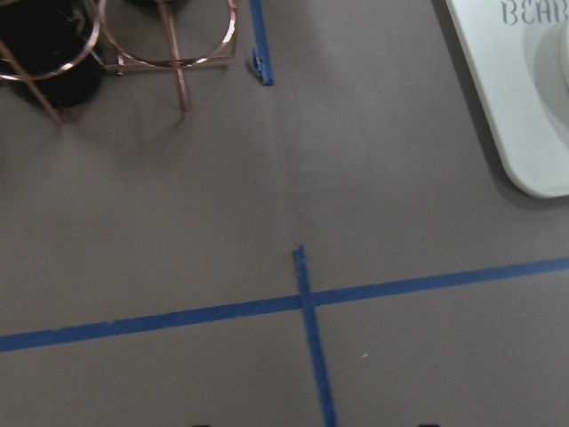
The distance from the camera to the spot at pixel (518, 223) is 347 millimetres.
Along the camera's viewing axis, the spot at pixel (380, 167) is 339 millimetres out.
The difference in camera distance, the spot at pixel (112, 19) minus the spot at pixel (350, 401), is 49 millimetres.
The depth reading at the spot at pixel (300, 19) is 366 millimetres.
